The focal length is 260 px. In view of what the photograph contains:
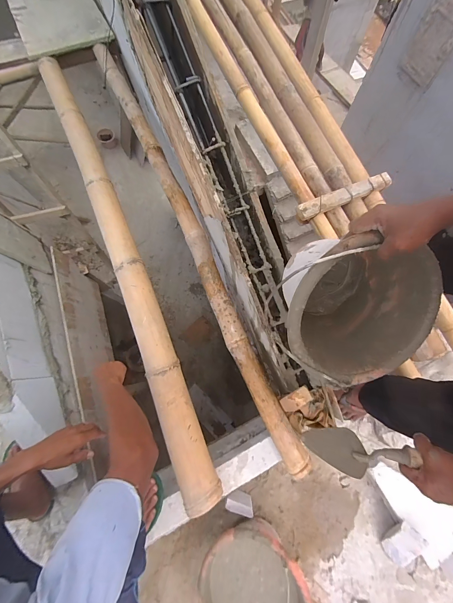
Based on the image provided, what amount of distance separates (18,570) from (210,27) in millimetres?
1834

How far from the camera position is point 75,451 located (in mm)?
738

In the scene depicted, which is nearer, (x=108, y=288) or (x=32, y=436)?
(x=32, y=436)

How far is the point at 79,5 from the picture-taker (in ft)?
3.69

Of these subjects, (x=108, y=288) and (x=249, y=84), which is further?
(x=108, y=288)

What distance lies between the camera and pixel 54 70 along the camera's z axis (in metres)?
1.07

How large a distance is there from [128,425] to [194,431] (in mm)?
237

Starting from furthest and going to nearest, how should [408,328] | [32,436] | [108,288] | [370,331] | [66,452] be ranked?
[108,288]
[32,436]
[66,452]
[370,331]
[408,328]

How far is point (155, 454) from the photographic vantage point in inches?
22.94

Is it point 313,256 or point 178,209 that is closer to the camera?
point 313,256

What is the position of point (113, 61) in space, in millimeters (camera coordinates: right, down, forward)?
(-566, -1241, 1223)

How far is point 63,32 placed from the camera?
107.9cm

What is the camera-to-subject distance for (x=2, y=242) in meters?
1.04

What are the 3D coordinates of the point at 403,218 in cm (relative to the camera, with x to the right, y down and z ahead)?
(25.0, -12.0, 33.5)

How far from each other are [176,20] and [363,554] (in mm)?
1589

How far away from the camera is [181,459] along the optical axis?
0.78 metres

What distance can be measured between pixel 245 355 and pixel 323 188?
0.70 m

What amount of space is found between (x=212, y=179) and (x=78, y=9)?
138.7 cm

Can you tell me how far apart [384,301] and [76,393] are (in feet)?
3.72

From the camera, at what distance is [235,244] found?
655 millimetres

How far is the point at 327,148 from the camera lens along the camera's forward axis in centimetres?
96.3

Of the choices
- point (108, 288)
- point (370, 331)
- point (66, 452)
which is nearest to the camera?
point (370, 331)

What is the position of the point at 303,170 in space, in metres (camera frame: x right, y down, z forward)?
(0.319, -0.543, 0.973)
